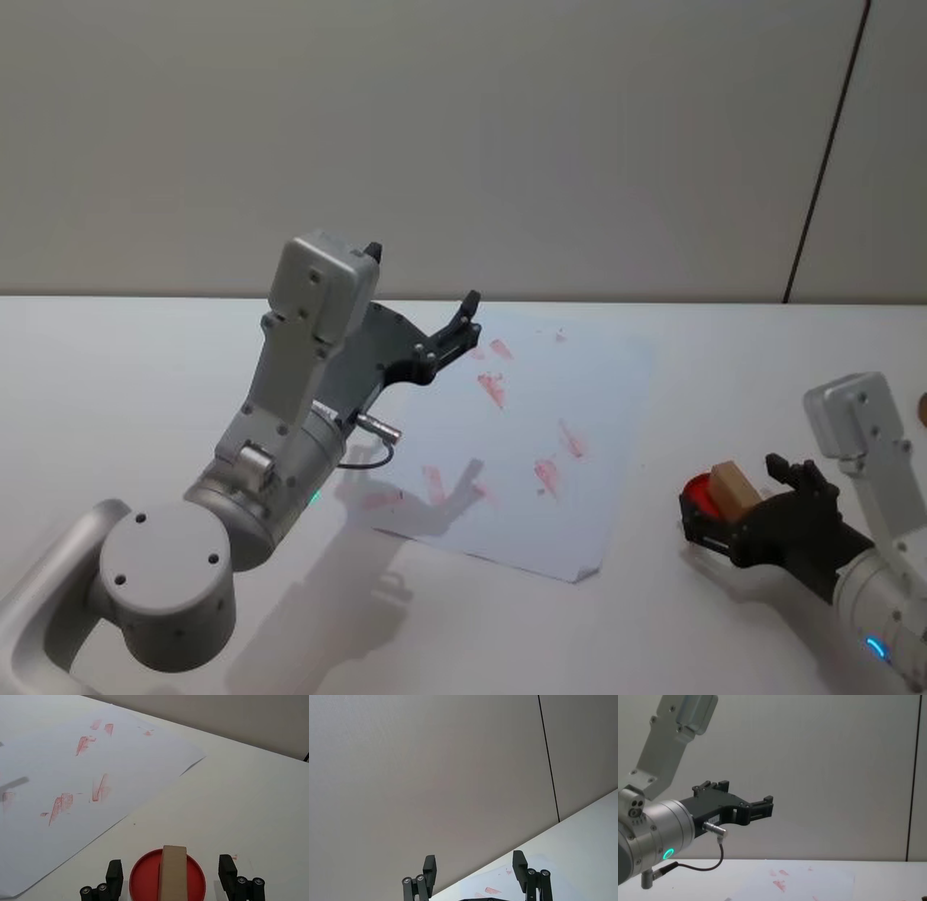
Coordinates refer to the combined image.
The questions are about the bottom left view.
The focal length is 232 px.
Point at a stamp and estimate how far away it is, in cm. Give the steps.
Location: (173, 877)
Edge pixels: (160, 878), (186, 878)
Apparent size = 186 - 160 = 26 px
Physical size: about 1.9 cm
Depth = focal length * physical size / apparent size = 232 * 1.9 / 26 = 17.0 cm
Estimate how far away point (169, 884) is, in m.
0.161
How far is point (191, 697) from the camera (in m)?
0.377
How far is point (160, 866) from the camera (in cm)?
18.6
